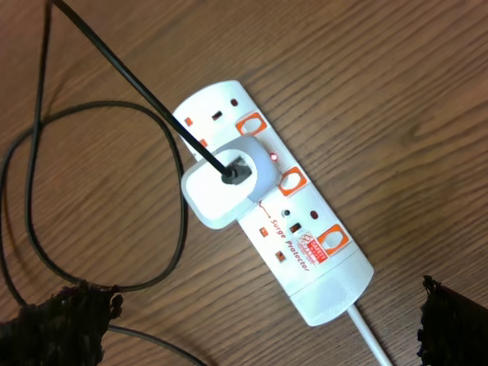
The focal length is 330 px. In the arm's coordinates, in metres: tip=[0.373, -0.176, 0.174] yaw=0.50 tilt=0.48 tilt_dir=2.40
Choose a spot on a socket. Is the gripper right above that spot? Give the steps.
Socket: at (295, 236)
Spot straight below the gripper: (302, 232)
Offset right in the picture: about -0.005 m
Offset up in the picture: about -0.003 m
Picture right, in the arm's axes = (cos(yaw), sin(yaw)) = (cos(0.50), sin(0.50)) = (0.878, 0.479)
Picture up, in the arm's axes = (-sin(yaw), cos(yaw)) = (-0.479, 0.878)
Move = offset right * picture right + offset up * picture up = -0.005 * (0.878, 0.479) + (-0.003) * (-0.479, 0.878) = (-0.003, -0.005) m
Target = tip + move = (0.373, -0.176) + (-0.003, -0.005) = (0.370, -0.181) m
Distance to move = sqrt((-0.003)^2 + (-0.005)^2) = 0.006 m
Lined up (within 0.02 m)? 0.006 < 0.02, so yes
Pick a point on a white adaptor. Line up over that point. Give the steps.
White adaptor: at (222, 190)
Spot straight below the gripper: (302, 232)
Offset right in the picture: about -0.053 m
Offset up in the picture: about 0.031 m
Picture right, in the arm's axes = (cos(yaw), sin(yaw)) = (cos(0.50), sin(0.50)) = (0.878, 0.479)
Picture up, in the arm's axes = (-sin(yaw), cos(yaw)) = (-0.479, 0.878)
Move = offset right * picture right + offset up * picture up = -0.053 * (0.878, 0.479) + 0.031 * (-0.479, 0.878) = (-0.061, 0.002) m
Target = tip + move = (0.373, -0.176) + (-0.061, 0.002) = (0.312, -0.174) m
Distance to move = sqrt((-0.061)^2 + 0.002^2) = 0.061 m
Already lined up (within 0.02 m)? 0.061 >= 0.02, so no
